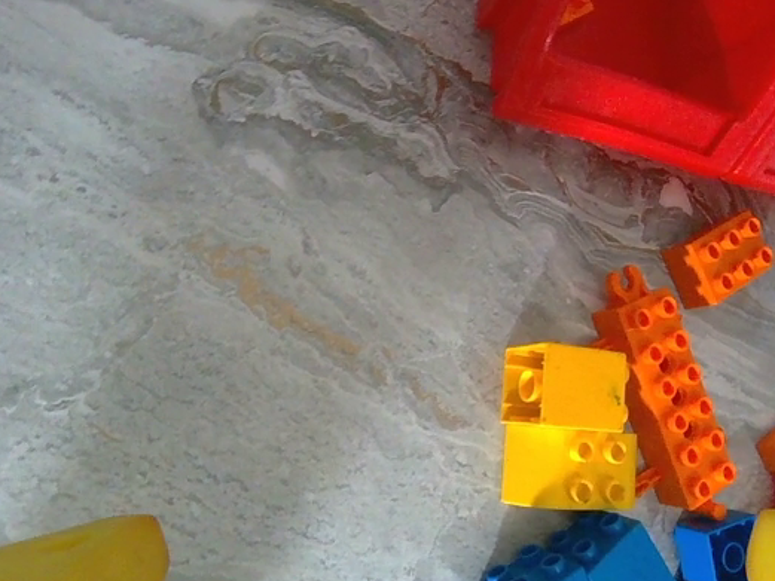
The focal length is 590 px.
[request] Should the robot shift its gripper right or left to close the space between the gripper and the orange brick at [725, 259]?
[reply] Right
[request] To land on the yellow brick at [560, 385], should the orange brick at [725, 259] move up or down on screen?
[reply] Down
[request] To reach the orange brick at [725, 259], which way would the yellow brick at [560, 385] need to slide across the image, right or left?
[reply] Right
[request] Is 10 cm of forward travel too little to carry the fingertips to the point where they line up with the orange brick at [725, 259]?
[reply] Yes
